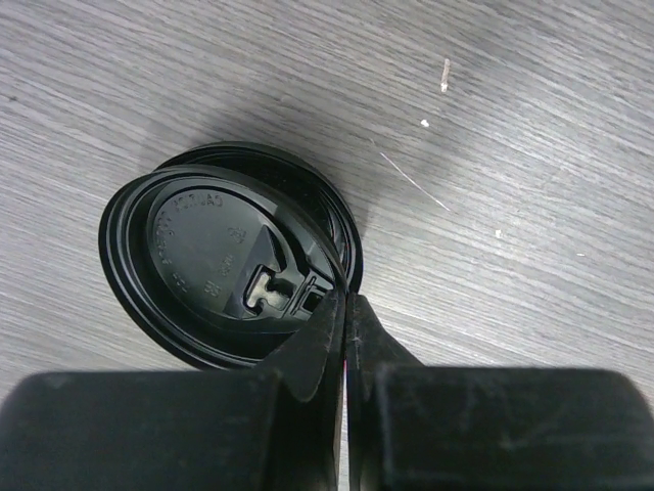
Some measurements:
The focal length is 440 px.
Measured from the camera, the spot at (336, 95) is 6.3 inches away.
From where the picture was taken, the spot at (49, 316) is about 9.4 inches away.
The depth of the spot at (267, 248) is 6.0 inches.
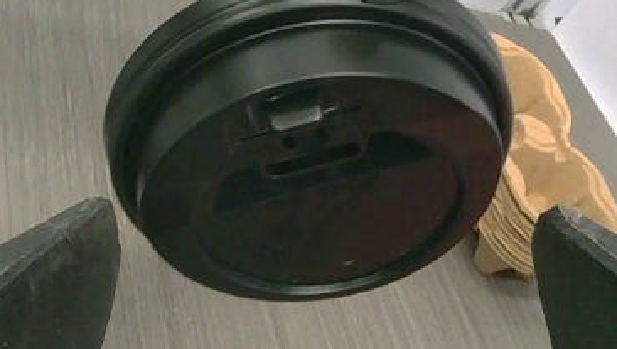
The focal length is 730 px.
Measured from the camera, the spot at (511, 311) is 21.4 inches away.
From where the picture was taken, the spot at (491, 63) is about 5.8 inches away.
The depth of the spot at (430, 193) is 6.3 inches.
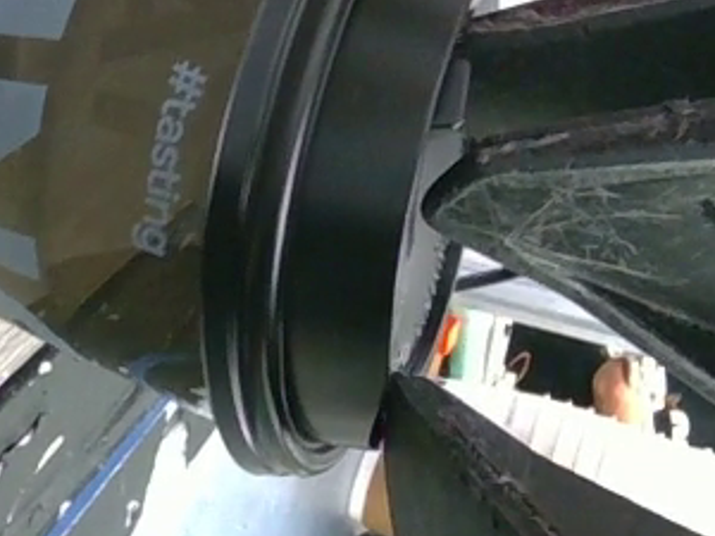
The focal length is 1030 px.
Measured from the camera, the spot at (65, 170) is 5.2 inches away.
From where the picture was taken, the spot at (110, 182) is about 5.1 inches away.
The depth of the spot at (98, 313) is 5.4 inches.
